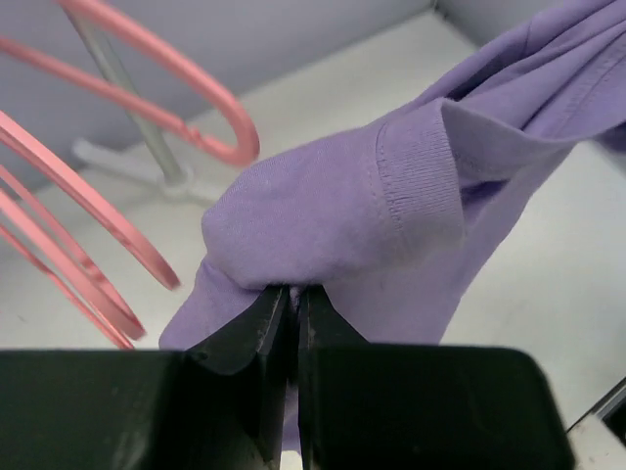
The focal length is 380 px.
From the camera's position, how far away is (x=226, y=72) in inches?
26.49

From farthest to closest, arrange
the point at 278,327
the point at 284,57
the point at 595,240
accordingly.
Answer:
1. the point at 284,57
2. the point at 595,240
3. the point at 278,327

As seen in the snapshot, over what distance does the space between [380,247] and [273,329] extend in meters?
0.05

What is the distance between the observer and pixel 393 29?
77.4 centimetres

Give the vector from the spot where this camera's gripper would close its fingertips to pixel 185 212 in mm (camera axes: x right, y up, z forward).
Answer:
(-185, 60, 440)

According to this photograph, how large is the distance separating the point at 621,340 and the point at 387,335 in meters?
0.51

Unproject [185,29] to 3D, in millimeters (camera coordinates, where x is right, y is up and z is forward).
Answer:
(-186, 317, 569)

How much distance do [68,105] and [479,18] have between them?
76.9cm

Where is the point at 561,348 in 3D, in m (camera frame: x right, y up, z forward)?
(0.342, -0.145, 0.511)

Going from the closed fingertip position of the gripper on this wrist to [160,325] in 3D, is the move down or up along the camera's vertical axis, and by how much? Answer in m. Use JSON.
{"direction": "down", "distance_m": 0.097}

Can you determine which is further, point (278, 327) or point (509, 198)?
point (509, 198)

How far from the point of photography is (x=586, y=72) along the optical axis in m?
0.17

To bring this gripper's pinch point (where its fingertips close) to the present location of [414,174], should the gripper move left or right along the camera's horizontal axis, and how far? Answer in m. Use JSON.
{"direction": "right", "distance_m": 0.039}

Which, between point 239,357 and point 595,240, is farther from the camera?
point 595,240

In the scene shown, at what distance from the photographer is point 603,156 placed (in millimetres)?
647

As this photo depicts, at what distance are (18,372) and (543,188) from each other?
0.72 meters

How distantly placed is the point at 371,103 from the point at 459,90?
536 millimetres

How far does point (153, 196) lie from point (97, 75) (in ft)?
0.61

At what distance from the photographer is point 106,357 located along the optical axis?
1.33 inches

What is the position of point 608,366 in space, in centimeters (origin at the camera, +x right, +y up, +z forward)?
(39.8, -16.7, 50.1)

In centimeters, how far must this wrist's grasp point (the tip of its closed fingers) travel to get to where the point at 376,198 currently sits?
4.9

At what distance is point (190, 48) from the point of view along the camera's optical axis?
1.962 ft

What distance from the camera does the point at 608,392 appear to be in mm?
488

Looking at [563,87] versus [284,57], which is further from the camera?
[284,57]

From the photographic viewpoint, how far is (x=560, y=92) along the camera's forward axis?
6.68 inches

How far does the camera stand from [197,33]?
1.921ft

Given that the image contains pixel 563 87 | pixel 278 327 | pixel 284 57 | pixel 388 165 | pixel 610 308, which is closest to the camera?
pixel 278 327
